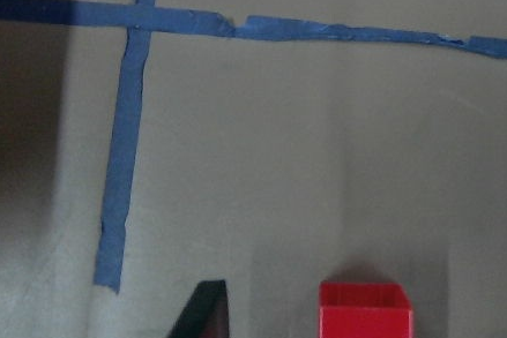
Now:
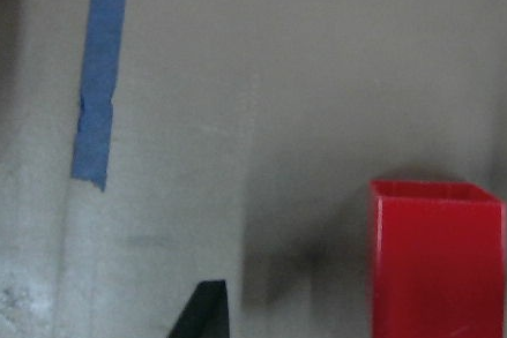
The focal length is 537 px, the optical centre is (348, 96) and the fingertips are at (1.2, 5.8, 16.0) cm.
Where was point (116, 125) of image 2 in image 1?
[128, 243]
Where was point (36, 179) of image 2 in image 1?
[67, 286]
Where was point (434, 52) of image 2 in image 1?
[368, 182]
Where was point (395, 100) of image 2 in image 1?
[339, 219]
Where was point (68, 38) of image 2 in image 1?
[93, 178]
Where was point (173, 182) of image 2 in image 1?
[171, 287]
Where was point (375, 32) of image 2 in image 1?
[323, 169]
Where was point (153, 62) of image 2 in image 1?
[156, 195]
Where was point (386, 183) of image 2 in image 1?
[332, 286]
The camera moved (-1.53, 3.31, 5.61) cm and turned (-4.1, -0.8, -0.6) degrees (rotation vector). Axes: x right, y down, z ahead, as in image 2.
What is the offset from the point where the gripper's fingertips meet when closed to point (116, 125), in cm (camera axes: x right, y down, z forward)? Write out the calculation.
In image 1: (128, 243)
Lens distortion: small
With the camera's turn undone = (128, 243) rotated by (4.1, 0.8, 0.6) degrees = (139, 200)
Parallax in y = 200 − 125 = 75 px
Pixels from centre = 200 − 96 = 104 px
Depth = (focal length × move down − pixels from centre × move ahead) / parallax = (537 × 3.31 − 104 × 5.61) / 75 = (1777.47 − 583.44) / 75 = 1194.03 / 75 = 15.9 cm
Right of the camera = (x − centre x) × depth / focal length = (116 − 348) × 15.9 / 537 = -6.9 cm
Down from the camera = (y − centre y) × depth / focal length = (125 − 96) × 15.9 / 537 = 0.9 cm
From the fingertips = (right, down, depth) − fingertips = (-6.9, 0.9, 15.9) − (1.2, 5.8, 16.0) = (-8.1, -4.9, -0.1) cm
If I closed now, would that point be between the fingertips? no
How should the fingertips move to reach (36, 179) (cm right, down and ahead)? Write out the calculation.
In image 1: (67, 286)
Lens distortion: small
With the camera's turn undone = (67, 286) rotated by (4.1, 0.8, 0.6) degrees = (81, 240)
Parallax in y = 240 − 179 = 61 px
Pixels from centre = 240 − 96 = 144 px
Depth = (focal length × move down − pixels from centre × move ahead) / parallax = (537 × 3.31 − 144 × 5.61) / 61 = (1777.47 − 807.84) / 61 = 969.63 / 61 = 15.9 cm
Right of the camera = (x − centre x) × depth / focal length = (36 − 348) × 15.9 / 537 = -9.2 cm
Down from the camera = (y − centre y) × depth / focal length = (179 − 96) × 15.9 / 537 = 2.5 cm
From the fingertips = (right, down, depth) − fingertips = (-9.2, 2.5, 15.9) − (1.2, 5.8, 16.0) = (-10.4, -3.3, -0.1) cm
If I closed now, would that point be between the fingertips? no
